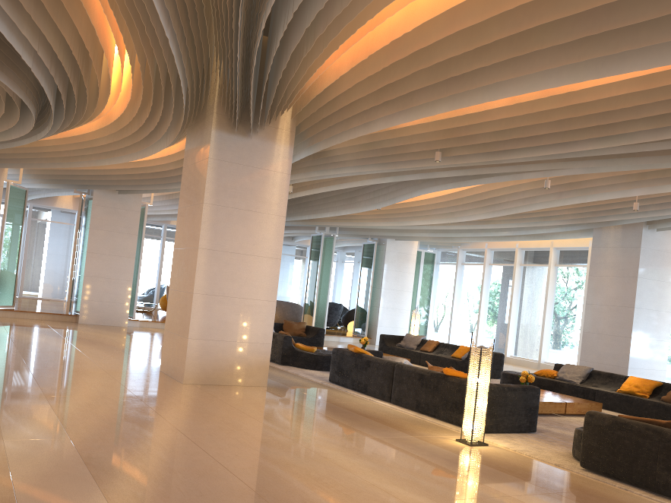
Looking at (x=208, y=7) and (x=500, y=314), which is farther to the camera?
(x=500, y=314)

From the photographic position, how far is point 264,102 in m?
9.78

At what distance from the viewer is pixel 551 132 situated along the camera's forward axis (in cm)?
818

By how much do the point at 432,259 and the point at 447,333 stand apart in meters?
2.68

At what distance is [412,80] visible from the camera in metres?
7.25

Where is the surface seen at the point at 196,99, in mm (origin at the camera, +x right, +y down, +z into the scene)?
(-2029, -2217, 10012)

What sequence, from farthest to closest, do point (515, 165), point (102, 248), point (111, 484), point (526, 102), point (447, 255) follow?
point (447, 255), point (102, 248), point (515, 165), point (526, 102), point (111, 484)

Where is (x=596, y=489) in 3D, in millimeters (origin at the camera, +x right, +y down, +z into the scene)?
(2261, 2059, 5691)

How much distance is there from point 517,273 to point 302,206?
694 cm

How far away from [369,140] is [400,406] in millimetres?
4065

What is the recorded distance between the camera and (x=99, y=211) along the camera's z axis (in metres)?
17.9

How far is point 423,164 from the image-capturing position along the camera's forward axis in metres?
10.2

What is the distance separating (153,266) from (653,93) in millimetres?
21884

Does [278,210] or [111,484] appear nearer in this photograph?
[111,484]

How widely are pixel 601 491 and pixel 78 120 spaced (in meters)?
9.30

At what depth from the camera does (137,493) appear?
431 centimetres

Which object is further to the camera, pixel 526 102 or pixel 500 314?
pixel 500 314

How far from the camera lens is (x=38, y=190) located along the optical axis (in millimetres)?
21108

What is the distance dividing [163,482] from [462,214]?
1190 centimetres

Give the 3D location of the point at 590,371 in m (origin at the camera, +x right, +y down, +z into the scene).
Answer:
(4.79, 2.26, 12.46)

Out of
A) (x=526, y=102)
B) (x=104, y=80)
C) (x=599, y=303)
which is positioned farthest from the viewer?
(x=599, y=303)

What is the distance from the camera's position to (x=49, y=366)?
372 inches

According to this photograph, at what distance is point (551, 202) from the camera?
12501 mm
